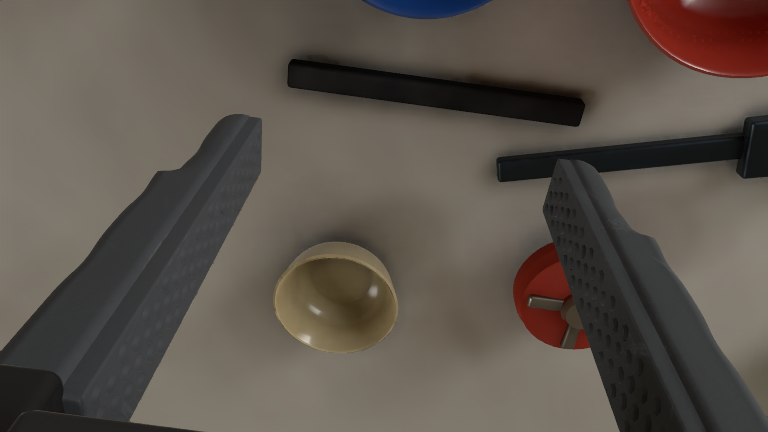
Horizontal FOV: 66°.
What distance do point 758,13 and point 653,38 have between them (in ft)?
0.236

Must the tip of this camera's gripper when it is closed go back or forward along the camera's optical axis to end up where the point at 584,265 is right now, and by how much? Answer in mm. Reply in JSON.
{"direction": "back", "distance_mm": 37}

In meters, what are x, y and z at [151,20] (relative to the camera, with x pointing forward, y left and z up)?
(0.317, 0.124, 0.104)

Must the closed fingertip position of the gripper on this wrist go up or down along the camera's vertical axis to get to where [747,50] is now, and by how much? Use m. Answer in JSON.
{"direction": "up", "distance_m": 0.061}

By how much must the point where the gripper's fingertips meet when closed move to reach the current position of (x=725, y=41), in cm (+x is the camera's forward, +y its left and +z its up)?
(11.1, -15.3, 6.7)

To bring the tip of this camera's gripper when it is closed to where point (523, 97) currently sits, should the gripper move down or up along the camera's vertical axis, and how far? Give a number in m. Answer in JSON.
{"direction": "up", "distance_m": 0.049}

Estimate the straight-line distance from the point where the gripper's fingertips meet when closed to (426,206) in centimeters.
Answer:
19.8

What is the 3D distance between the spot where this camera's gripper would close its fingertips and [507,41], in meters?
0.174

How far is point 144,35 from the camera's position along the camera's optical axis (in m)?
0.321

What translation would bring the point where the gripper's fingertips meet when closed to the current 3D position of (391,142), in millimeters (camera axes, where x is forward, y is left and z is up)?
(177, 2, 28)

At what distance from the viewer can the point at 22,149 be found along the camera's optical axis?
36.0 cm

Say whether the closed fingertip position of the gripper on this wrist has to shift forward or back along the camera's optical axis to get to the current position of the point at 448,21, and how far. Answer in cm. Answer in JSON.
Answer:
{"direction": "forward", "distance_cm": 14.1}

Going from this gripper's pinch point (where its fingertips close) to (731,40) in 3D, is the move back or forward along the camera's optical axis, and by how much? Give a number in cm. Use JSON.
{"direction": "forward", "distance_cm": 11.1}

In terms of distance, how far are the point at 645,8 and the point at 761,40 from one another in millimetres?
56

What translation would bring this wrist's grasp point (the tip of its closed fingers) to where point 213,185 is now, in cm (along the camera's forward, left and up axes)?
(-4.0, 4.3, -0.8)

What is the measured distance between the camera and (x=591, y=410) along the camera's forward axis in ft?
1.454

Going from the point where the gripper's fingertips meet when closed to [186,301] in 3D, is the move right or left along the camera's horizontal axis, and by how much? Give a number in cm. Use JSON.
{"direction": "left", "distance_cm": 4.4}

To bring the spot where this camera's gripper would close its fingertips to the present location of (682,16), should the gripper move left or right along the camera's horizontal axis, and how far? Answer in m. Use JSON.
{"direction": "right", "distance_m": 0.136}

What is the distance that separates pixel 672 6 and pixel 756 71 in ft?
0.169

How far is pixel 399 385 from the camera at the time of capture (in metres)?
0.441
